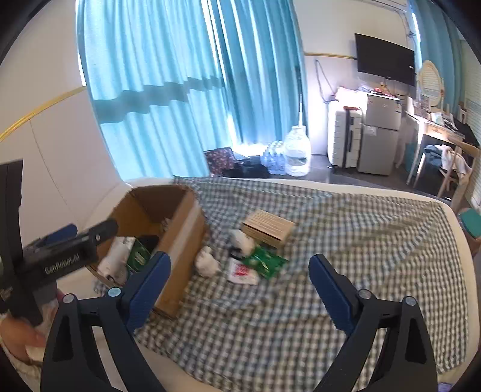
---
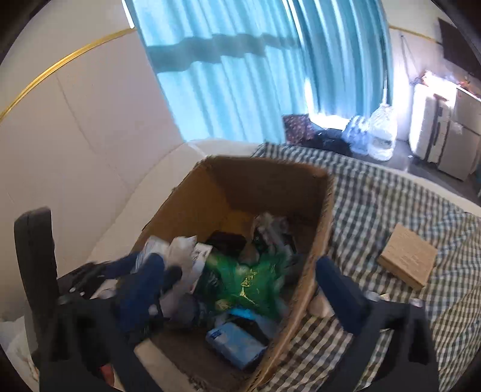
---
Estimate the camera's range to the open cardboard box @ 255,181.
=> 11.8 inches
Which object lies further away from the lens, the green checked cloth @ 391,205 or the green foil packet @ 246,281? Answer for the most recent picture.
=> the green checked cloth
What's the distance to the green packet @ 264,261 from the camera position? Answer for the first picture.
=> 15.5 inches
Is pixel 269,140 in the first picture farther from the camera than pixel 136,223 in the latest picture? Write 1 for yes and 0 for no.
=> 1
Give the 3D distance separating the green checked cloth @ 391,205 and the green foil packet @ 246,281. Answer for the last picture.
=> 12.0 inches
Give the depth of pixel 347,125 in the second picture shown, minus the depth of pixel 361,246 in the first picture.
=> 36.2 inches
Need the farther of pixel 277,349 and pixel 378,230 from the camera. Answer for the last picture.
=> pixel 378,230
